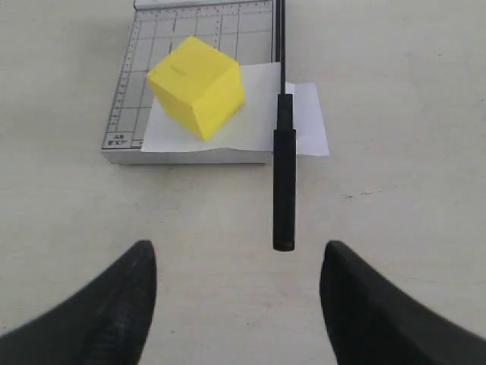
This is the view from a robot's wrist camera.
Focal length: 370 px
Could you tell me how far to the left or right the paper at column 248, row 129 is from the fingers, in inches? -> About 0.5 inches right, I think.
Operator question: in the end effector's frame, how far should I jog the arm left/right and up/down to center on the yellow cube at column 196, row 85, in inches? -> It's 1.4 inches left and 1.0 inches up.
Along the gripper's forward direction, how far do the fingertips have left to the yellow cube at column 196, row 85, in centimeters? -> It's 22.9 centimeters.
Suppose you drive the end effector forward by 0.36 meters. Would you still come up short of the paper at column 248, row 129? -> no
